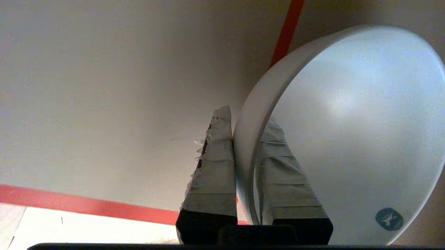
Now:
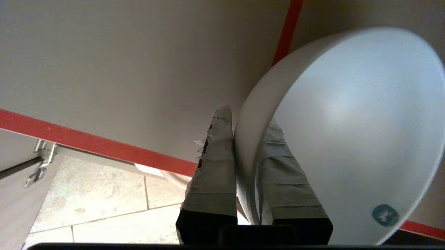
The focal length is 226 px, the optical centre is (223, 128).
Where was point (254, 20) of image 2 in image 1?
[247, 58]
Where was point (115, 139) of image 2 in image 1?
[93, 196]
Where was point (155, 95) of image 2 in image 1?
[135, 149]
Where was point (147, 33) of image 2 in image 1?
[124, 82]
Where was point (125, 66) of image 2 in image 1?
[100, 121]
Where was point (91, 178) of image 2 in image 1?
hidden
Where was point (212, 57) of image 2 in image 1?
[199, 103]
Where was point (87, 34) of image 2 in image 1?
[53, 89]
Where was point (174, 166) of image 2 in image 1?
[158, 217]
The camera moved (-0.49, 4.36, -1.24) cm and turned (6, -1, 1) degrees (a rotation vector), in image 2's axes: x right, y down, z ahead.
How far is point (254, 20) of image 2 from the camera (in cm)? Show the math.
Match in image 1: (247, 58)
Lens distortion: small
Without the rotation = (247, 58) rotated by (-6, 1, -1) degrees = (249, 83)
Shift in y = 83 - 20 = 63 px
Pixels from centre = 83 - 128 = -45 px
Depth = (focal length * move down - pixels from centre * move ahead) / shift = (226 * 4.36 - (-45) * (-1.24)) / 63 = (985.36 - 55.8) / 63 = 929.56 / 63 = 14.8 cm
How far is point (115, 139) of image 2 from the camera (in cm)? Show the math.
Match in image 1: (93, 196)
Lens distortion: small
Without the rotation = (93, 196) rotated by (-6, 1, -1) degrees = (95, 224)
Shift in y = 224 - 139 = 85 px
Pixels from centre = 224 - 128 = 96 px
Depth = (focal length * move down - pixels from centre * move ahead) / shift = (226 * 4.36 - 96 * (-1.24)) / 85 = (985.36 - (-119.04)) / 85 = 1104.4 / 85 = 13.0 cm
